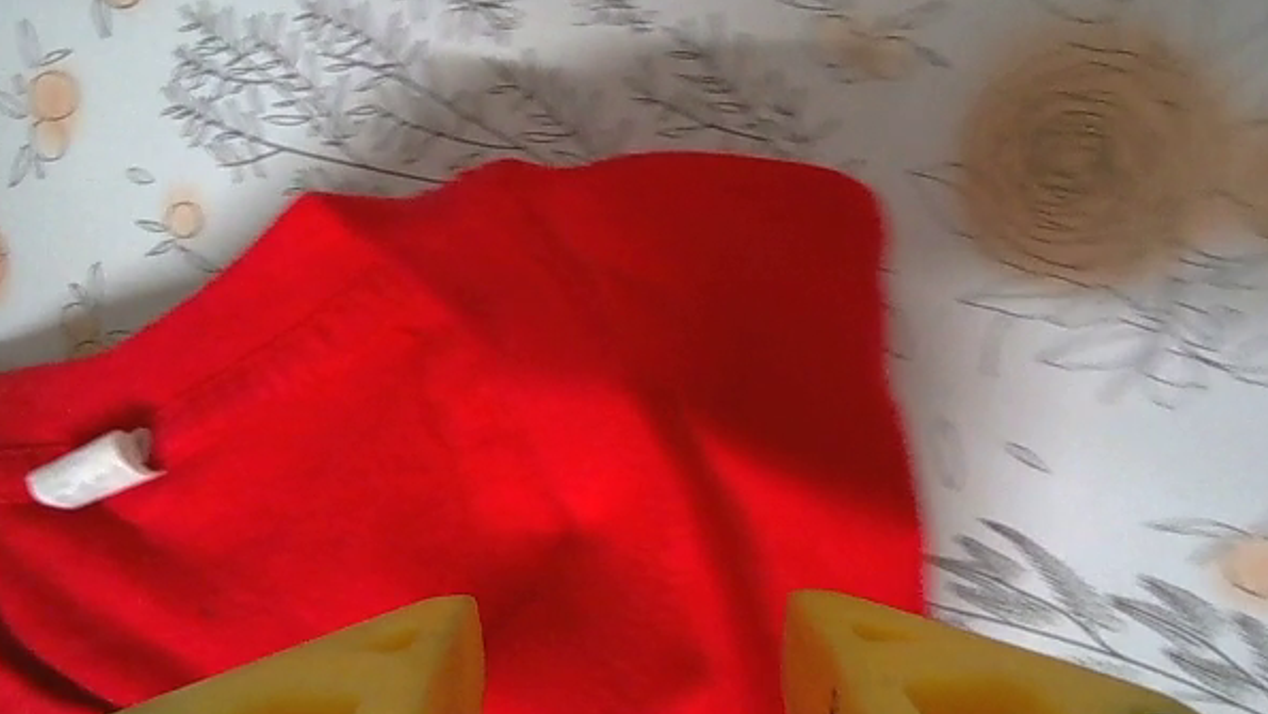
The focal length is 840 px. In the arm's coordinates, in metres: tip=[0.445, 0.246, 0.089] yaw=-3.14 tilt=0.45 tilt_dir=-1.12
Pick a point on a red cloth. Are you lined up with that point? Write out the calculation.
Red cloth: pixel (584, 399)
Going straight down, the gripper lands at: (681, 530)
Error right in the picture ≈ -0.015 m
Error up in the picture ≈ 0.021 m
Picture right, in the arm's axes = (cos(yaw), sin(yaw)) = (cos(-3.14), sin(-3.14)) = (-1.000, -0.002)
Picture up, in the arm's axes = (-sin(yaw), cos(yaw)) = (0.002, -1.000)
Move = error right × picture right + error up × picture up = -0.015 × (-1.000, -0.002) + 0.021 × (0.002, -1.000) = (0.015, -0.021) m
Target = tip + move = (0.445, 0.246) + (0.015, -0.021) = (0.460, 0.225) m
Distance to move = √(0.015² + (-0.021)²) = 0.026 m
Lined up (within 0.02 m)? 0.026 ≥ 0.02, so no
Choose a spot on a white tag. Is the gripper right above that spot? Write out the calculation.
White tag: pixel (107, 465)
Going straight down, the gripper lands at: (681, 530)
Error right in the picture ≈ -0.107 m
Error up in the picture ≈ 0.007 m
Picture right, in the arm's axes = (cos(yaw), sin(yaw)) = (cos(-3.14), sin(-3.14)) = (-1.000, -0.002)
Picture up, in the arm's axes = (-sin(yaw), cos(yaw)) = (0.002, -1.000)
Move = error right × picture right + error up × picture up = -0.107 × (-1.000, -0.002) + 0.007 × (0.002, -1.000) = (0.107, -0.007) m
Target = tip + move = (0.445, 0.246) + (0.107, -0.007) = (0.552, 0.239) m
Distance to move = √(0.107² + (-0.007)²) = 0.107 m
Lined up (within 0.02 m)? 0.107 ≥ 0.02, so no
